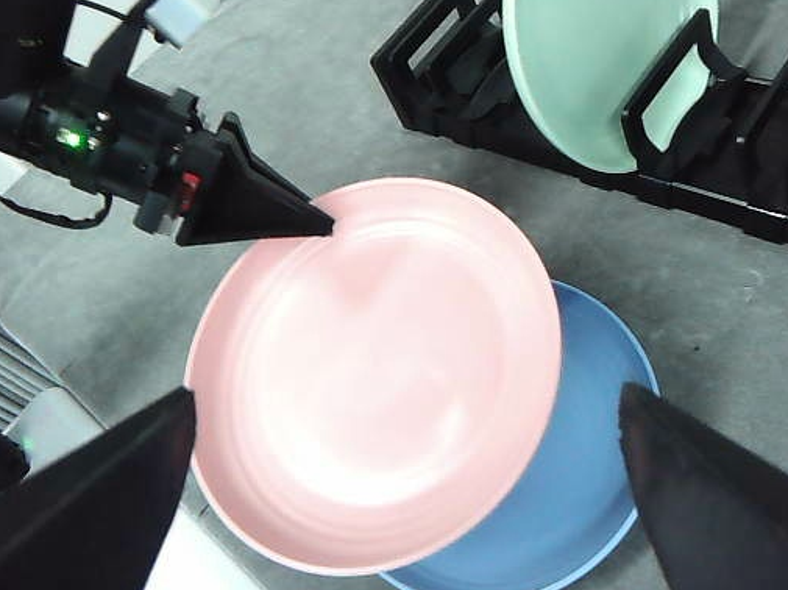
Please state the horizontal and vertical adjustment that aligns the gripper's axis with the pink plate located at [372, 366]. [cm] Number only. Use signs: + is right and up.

-2.0, -13.4

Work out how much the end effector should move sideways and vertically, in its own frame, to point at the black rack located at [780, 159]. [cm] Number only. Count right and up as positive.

23.2, -4.1

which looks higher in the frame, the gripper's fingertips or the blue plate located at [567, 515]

the gripper's fingertips

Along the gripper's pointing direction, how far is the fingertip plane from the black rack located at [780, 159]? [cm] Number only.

32.3

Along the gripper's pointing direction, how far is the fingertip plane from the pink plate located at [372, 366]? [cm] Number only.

23.4

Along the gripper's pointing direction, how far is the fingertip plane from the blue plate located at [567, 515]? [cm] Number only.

18.9

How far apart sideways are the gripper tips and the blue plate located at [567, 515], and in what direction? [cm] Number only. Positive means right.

8.3

